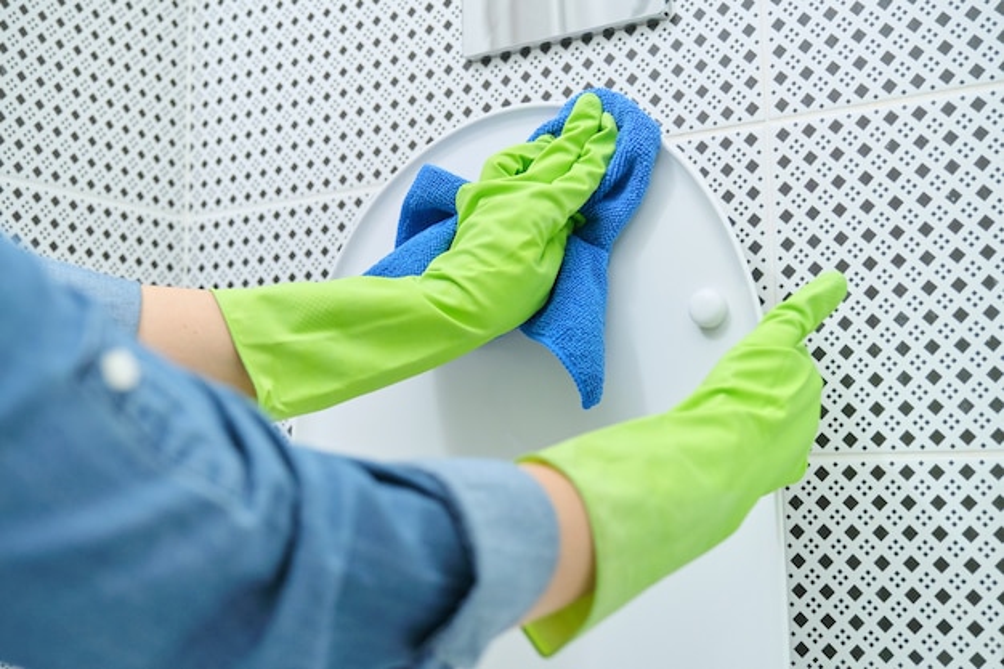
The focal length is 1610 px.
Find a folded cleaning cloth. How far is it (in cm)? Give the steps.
Position in the image: (581, 252)
Endpoints: (369, 275), (645, 188)
Apparent size = sqrt((645 - 369)^2 + (275 - 188)^2) = 289 px
True size: about 21.6 cm
Distance from the camera = focal length * true size / apparent size = 1610 * 21.6 / 289 = 120.3 cm
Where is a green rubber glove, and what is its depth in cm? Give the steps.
Position in the image: (435, 302)
Endpoints: (255, 392), (615, 141)
Apparent size = sqrt((615 - 255)^2 + (392 - 141)^2) = 439 px
True size: about 31.0 cm
Distance from the camera = focal length * true size / apparent size = 1610 * 31.0 / 439 = 113.7 cm
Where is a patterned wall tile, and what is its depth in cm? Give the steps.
Position in the image: (902, 268)
Endpoints: (886, 108), (921, 448)
Apparent size = sqrt((921 - 886)^2 + (448 - 108)^2) = 342 px
True size: about 24.8 cm
Distance from the camera = focal length * true size / apparent size = 1610 * 24.8 / 342 = 116.7 cm
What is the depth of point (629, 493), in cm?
82.5
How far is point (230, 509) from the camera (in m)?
0.716
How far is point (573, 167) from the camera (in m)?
1.199
